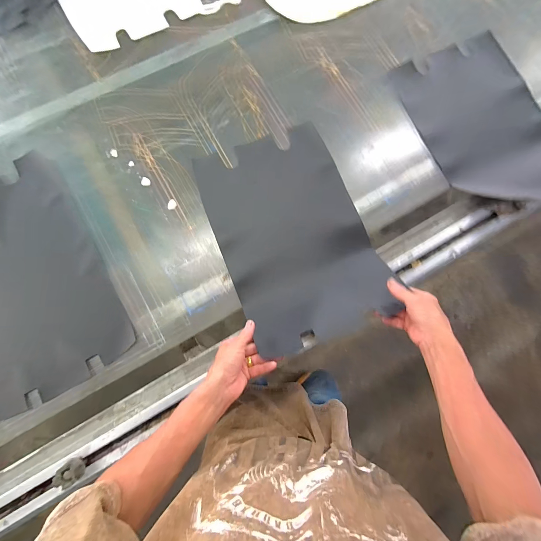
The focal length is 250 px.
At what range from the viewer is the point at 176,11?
617 millimetres

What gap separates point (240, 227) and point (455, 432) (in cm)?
49.8

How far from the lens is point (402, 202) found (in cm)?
58.4

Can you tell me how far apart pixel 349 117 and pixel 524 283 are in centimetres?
135.7

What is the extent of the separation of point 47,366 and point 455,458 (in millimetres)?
720

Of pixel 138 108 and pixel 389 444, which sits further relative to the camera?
pixel 389 444

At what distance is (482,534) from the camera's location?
0.878ft

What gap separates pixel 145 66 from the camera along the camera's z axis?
599mm

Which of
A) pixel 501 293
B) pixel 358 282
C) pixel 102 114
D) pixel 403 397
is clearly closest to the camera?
pixel 358 282

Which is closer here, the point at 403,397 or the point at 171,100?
the point at 171,100

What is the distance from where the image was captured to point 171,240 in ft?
1.80

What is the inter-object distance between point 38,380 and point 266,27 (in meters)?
0.94

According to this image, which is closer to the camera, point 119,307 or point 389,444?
point 119,307

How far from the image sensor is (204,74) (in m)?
0.61

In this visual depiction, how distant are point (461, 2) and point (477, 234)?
2.100 ft

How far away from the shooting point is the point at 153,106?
584 millimetres

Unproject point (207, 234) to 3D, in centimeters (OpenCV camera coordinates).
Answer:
(-13.5, -7.7, 54.8)

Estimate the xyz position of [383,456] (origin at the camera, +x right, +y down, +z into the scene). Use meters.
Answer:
(0.504, 0.828, 1.136)

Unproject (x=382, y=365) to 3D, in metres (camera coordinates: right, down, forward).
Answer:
(0.506, 0.426, 1.148)

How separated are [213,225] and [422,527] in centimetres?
54.5

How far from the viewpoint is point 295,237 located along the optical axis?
21.96 inches

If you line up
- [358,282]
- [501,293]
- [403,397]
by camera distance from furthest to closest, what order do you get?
[501,293]
[403,397]
[358,282]

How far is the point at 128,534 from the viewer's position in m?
0.26
